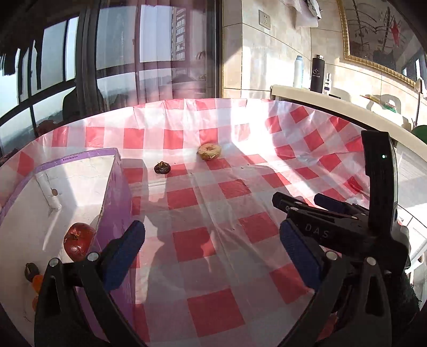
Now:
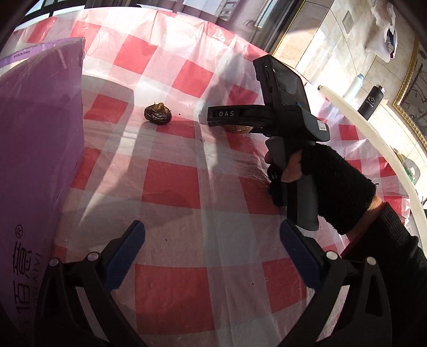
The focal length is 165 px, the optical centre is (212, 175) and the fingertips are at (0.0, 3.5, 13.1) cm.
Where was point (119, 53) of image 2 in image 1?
[124, 141]
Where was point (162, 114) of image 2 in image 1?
[165, 167]
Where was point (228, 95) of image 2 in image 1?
[199, 137]
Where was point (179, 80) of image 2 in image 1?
[166, 143]
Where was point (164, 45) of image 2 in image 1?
[148, 126]
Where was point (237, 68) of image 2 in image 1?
[195, 119]
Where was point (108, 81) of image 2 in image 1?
[126, 159]
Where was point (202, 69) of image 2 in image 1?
[175, 131]
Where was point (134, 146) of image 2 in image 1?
[156, 188]
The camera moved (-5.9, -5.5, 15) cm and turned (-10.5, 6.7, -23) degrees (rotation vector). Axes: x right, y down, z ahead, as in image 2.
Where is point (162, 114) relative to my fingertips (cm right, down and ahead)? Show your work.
Match in image 1: (165, 167)
Lens distortion: small
With the camera's turn undone = (165, 167) rotated by (10.5, -6.7, 23) degrees = (155, 112)
Shift in x = 155 - 162 = -7 px, too small to triangulate
Estimated depth: about 21.1 cm
Right of the camera: about -6.9 cm
Down from the camera: about -8.5 cm
From the fingertips = (right, down, depth) - fingertips = (-6.9, -8.5, 21.1) - (0.0, 3.5, 13.1) = (-6.9, -12.0, 8.0) cm
Between the fingers? no
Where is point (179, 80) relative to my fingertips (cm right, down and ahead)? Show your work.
Match in image 1: (166, 143)
Lens distortion: too large to triangulate
Estimated depth: about 23.9 cm
Right of the camera: about -5.5 cm
Down from the camera: about -15.9 cm
From the fingertips = (right, down, depth) - fingertips = (-5.5, -15.9, 23.9) - (0.0, 3.5, 13.1) = (-5.5, -19.4, 10.8) cm
Between the fingers? no
